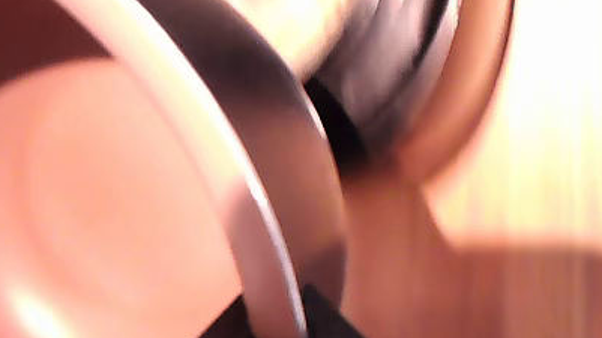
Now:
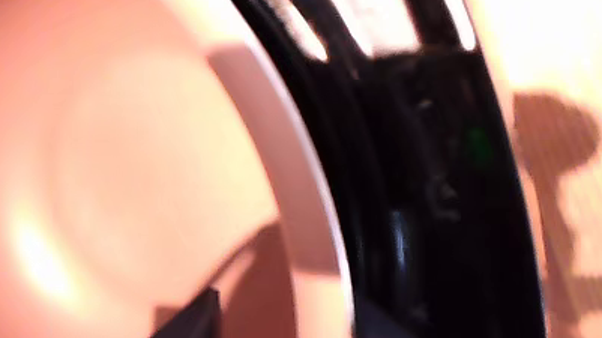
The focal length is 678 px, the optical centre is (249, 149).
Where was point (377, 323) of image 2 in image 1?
on the gripper
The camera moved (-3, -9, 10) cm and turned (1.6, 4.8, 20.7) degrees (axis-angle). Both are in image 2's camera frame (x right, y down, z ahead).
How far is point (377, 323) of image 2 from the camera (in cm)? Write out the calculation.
Same point in image 1: it moves with the camera, so can't triangulate
Depth ≈ 11.2 cm
